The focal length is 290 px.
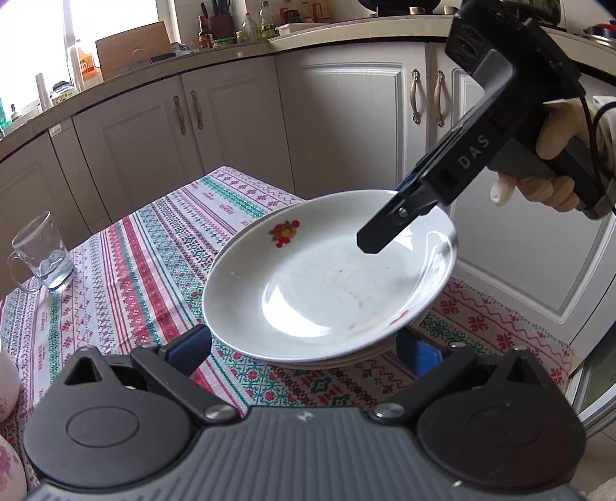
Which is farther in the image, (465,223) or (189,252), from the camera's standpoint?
(465,223)

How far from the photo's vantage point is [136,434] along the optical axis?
45mm

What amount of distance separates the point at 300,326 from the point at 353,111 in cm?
79.7

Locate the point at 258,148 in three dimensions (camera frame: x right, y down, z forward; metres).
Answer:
(-0.194, -0.404, 1.079)

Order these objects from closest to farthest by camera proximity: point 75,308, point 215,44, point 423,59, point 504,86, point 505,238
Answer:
point 504,86
point 75,308
point 423,59
point 505,238
point 215,44

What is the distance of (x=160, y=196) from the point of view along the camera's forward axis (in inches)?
35.64

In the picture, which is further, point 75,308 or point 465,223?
point 465,223

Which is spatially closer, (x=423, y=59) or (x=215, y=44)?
(x=423, y=59)

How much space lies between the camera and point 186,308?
0.821 ft

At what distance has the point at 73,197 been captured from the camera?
26.99 inches

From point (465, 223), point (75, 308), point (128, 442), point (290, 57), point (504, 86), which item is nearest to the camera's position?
point (128, 442)

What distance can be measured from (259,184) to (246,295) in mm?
283

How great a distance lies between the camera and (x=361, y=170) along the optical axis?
36.00 inches

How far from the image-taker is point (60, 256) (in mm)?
298

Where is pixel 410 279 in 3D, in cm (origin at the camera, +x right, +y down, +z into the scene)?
(6.4, 1.7, 17.1)

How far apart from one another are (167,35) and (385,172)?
1.208m

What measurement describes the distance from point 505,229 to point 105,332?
0.812m

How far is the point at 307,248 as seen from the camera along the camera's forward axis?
234 millimetres

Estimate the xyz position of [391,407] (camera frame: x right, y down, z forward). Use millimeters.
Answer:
(20, 37, 60)

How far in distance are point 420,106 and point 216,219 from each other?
0.567m

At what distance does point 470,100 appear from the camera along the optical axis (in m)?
0.516

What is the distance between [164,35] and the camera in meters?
0.950

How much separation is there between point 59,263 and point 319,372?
0.382 m
